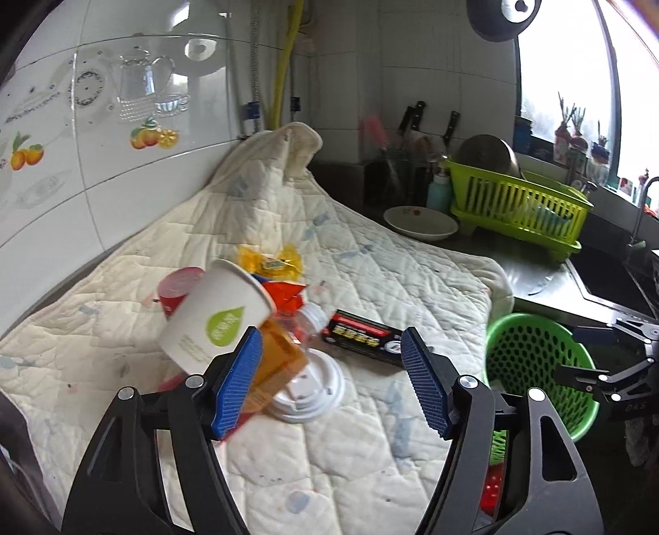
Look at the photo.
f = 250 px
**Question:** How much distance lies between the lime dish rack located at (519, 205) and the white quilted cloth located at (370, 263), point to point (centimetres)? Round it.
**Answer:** 40 centimetres

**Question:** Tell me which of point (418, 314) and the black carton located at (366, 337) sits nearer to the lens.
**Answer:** the black carton located at (366, 337)

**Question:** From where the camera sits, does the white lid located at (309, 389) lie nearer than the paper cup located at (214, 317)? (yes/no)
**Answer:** no

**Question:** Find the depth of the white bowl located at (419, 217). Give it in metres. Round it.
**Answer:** 0.63 metres

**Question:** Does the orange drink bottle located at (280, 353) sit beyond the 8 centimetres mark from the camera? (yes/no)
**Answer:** yes

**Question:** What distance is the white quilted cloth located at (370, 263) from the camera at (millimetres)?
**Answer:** 452 millimetres

